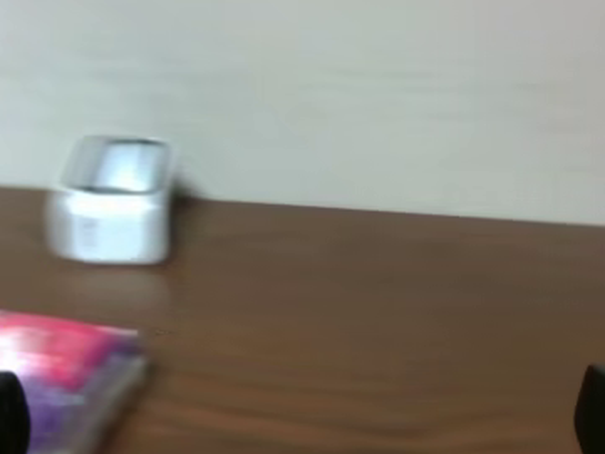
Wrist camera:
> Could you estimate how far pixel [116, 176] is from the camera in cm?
Somewhere near 50.8 centimeters.
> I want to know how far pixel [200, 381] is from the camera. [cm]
Its depth is about 37.0 centimeters.
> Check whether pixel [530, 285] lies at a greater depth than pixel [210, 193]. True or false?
false
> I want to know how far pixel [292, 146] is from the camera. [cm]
Around 59.8 centimeters.
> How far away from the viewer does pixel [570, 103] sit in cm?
I'd say 55.0 centimeters.
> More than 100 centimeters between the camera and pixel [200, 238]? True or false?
false
